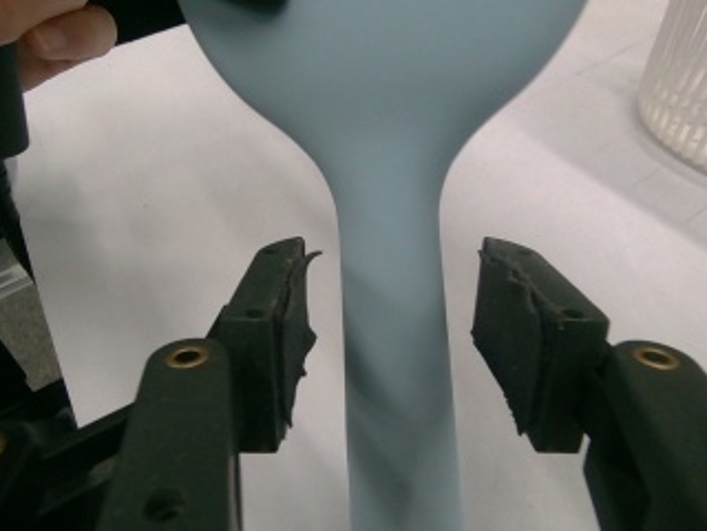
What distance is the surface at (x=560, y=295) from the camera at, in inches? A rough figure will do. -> 3 inches
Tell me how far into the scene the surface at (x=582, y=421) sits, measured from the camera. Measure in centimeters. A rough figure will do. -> 8 centimeters
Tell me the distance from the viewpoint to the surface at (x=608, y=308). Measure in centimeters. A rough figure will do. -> 20 centimeters
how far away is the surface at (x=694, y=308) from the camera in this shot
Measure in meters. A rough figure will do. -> 0.20 meters
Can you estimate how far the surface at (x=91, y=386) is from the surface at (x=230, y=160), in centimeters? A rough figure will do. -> 15 centimeters
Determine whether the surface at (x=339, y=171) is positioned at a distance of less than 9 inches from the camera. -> yes
